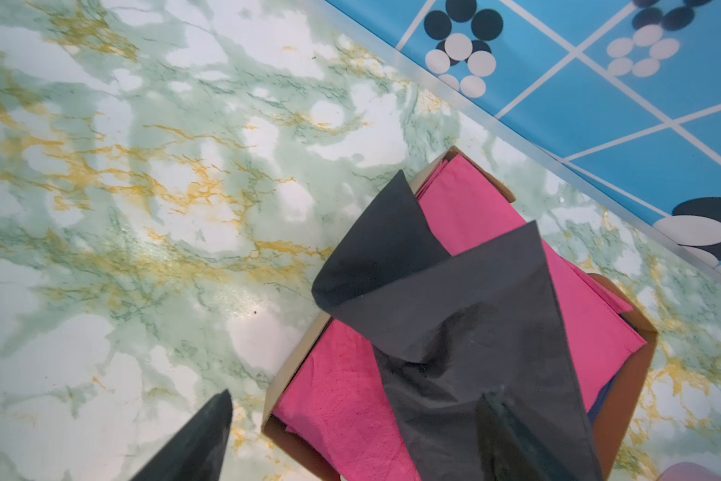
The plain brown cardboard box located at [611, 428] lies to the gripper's right.
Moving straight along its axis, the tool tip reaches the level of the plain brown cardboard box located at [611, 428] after 0.08 m.
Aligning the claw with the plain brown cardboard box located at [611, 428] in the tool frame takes 0.19 m to the right and 0.13 m down.
